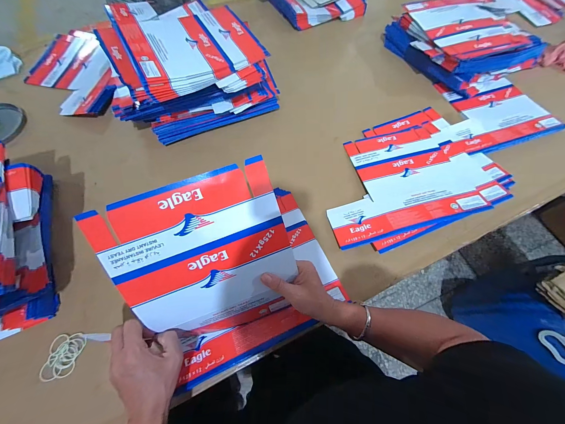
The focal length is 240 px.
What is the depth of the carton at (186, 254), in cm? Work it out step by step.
Edges: (103, 269), (280, 211)
Actual size ≈ 27.0 cm
Size in the image = sqrt((280 - 103)^2 + (269 - 211)^2) = 186 px
Depth = focal length * actual size / size in the image = 240 * 27.0 / 186 = 34.8 cm
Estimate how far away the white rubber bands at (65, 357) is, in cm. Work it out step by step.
Edges: (73, 333), (49, 381)
Actual size ≈ 9.8 cm
Size in the image = sqrt((73 - 49)^2 + (381 - 333)^2) = 54 px
Depth = focal length * actual size / size in the image = 240 * 9.8 / 54 = 43.6 cm
